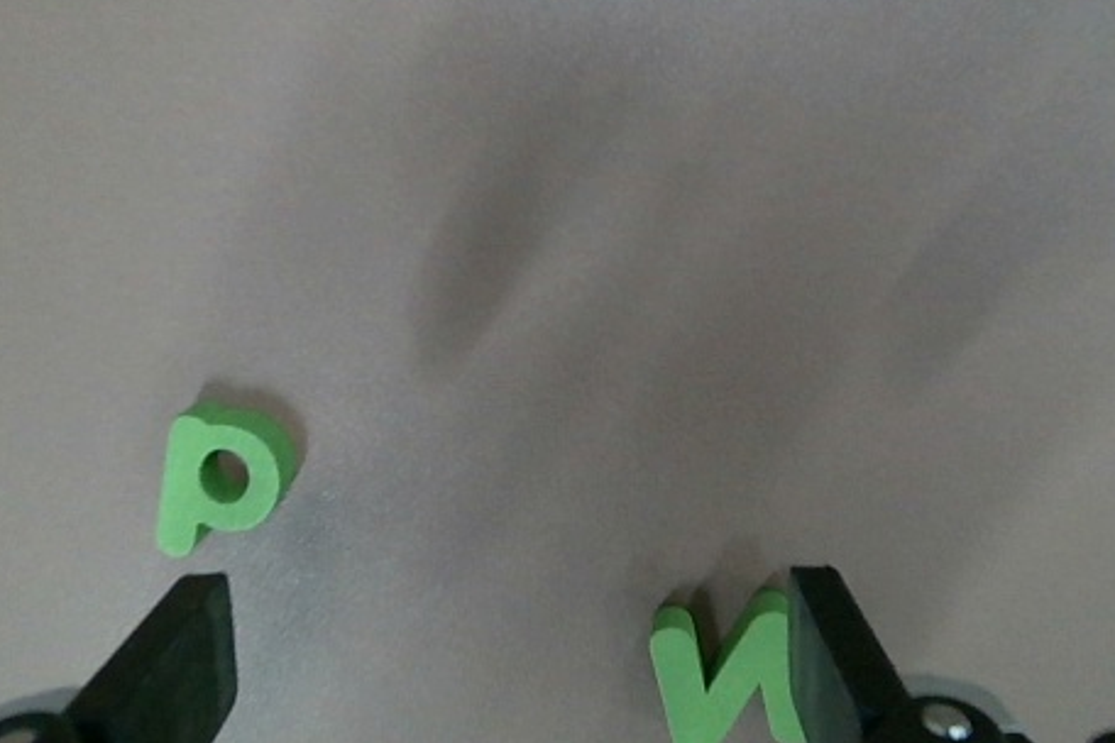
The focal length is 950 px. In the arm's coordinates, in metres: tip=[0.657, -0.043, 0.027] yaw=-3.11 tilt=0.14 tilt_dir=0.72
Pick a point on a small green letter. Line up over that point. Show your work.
Small green letter: pixel (702, 707)
Spot straight below the gripper: (536, 503)
Error right in the image ≈ 0.035 m
Error up in the image ≈ -0.041 m
Image right, in the arm's axes = (cos(yaw), sin(yaw)) = (cos(-3.11), sin(-3.11)) = (-1.000, -0.032)
Image up, in the arm's axes = (-sin(yaw), cos(yaw)) = (0.032, -1.000)
Move = error right × image right + error up × image up = 0.035 × (-1.000, -0.032) + (-0.041) × (0.032, -1.000) = (-0.036, 0.040) m
Goal = tip + move = (0.657, -0.043) + (-0.036, 0.040) = (0.621, -0.003) m
Length of the move = √((-0.036)² + 0.040²) = 0.054 m
Already lined up (within 0.02 m)? 0.054 ≥ 0.02, so no
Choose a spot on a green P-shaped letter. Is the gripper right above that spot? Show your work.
Green P-shaped letter: pixel (204, 494)
Spot straight below the gripper: (536, 503)
Error right in the image ≈ -0.066 m
Error up in the image ≈ 0.003 m
Image right, in the arm's axes = (cos(yaw), sin(yaw)) = (cos(-3.11), sin(-3.11)) = (-1.000, -0.032)
Image up, in the arm's axes = (-sin(yaw), cos(yaw)) = (0.032, -1.000)
Move = error right × image right + error up × image up = -0.066 × (-1.000, -0.032) + 0.003 × (0.032, -1.000) = (0.066, -0.001) m
Goal = tip + move = (0.657, -0.043) + (0.066, -0.001) = (0.723, -0.044) m
Length of the move = √(0.066² + (-0.001)²) = 0.066 m
Lined up (within 0.02 m)? 0.066 ≥ 0.02, so no
